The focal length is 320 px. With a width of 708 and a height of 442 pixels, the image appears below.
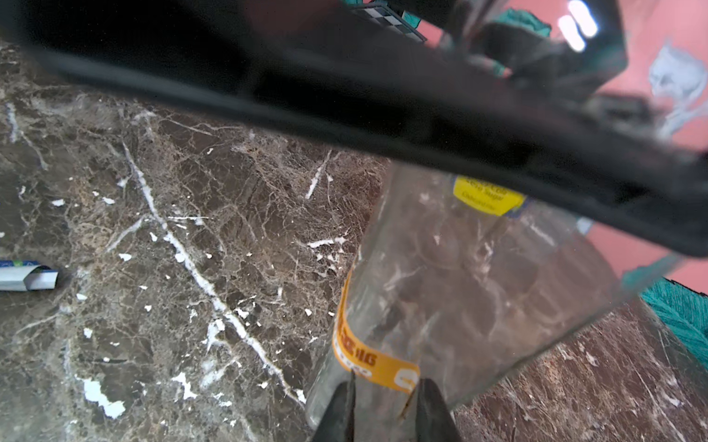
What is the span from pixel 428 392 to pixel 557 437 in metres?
0.283

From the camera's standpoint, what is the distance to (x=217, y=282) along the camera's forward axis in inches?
10.59

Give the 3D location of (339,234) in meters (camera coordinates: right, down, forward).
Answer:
(-0.013, 0.013, 0.327)

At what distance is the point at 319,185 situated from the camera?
355 millimetres

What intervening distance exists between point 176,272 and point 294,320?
0.323ft

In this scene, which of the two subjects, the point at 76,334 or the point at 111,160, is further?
the point at 111,160

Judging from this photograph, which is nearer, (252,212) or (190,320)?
(190,320)

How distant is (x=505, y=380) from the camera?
28.5cm

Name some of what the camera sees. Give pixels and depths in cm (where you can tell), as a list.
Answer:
- curled silver scrap [18,278]: 22.0 cm
- orange label [376,363]
- bench [181,217]: 29.2 cm
- clear bottle [473,295]

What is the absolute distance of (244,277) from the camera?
0.277 meters

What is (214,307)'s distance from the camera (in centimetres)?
25.8

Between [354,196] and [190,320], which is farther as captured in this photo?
[354,196]

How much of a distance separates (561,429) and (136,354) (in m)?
0.351

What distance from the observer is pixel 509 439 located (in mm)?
257

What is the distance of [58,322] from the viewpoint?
22.8 centimetres

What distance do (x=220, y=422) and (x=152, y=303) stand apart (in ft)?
0.311

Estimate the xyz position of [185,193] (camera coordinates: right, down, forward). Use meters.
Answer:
(-0.153, -0.024, 0.306)

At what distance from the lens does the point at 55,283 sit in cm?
23.4
